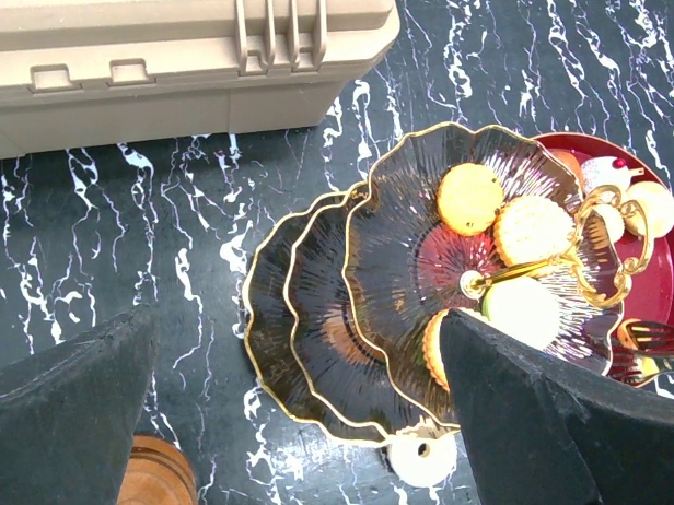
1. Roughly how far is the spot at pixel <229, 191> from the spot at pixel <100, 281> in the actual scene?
It's about 6.2 inches.
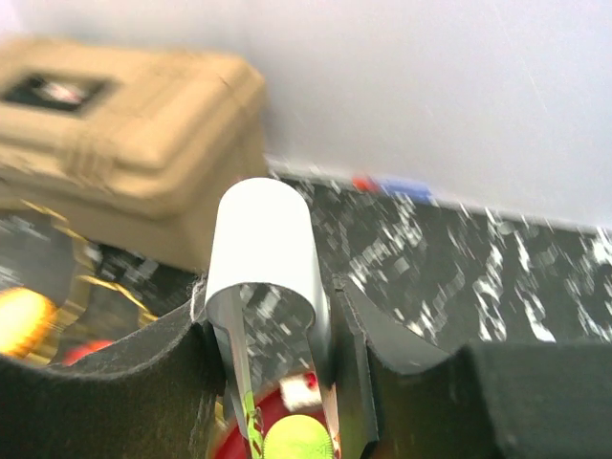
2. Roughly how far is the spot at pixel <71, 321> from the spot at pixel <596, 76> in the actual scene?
It's about 21.3 inches.
